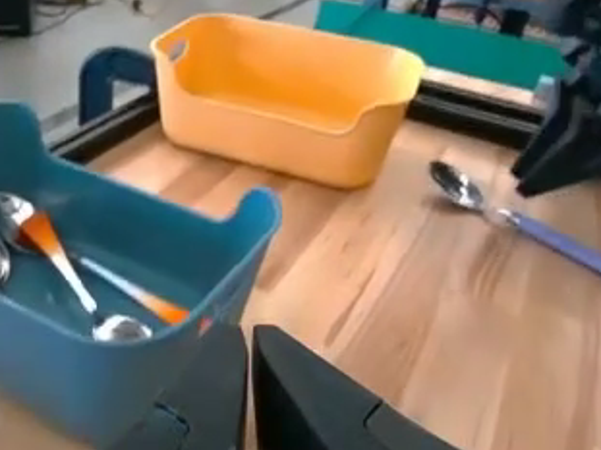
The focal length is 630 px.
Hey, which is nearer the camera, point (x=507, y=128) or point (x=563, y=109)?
Point (x=563, y=109)
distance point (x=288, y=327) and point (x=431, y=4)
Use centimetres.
150.6 cm
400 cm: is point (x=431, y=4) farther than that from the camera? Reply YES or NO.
NO
